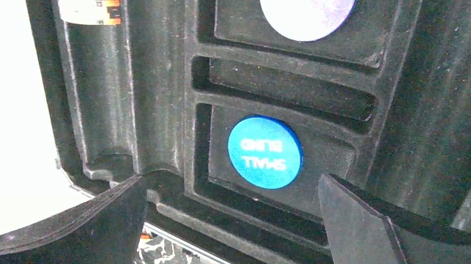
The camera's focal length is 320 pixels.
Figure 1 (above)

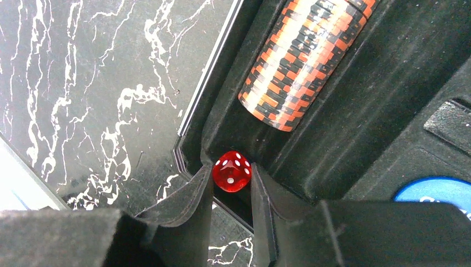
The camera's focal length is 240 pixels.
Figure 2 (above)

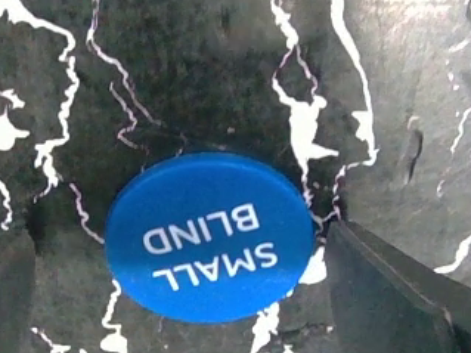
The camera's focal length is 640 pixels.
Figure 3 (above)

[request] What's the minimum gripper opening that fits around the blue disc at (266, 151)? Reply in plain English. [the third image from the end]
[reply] Probably around 4.9 cm.
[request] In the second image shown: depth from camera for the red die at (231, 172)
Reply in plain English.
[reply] Its depth is about 14.3 cm.
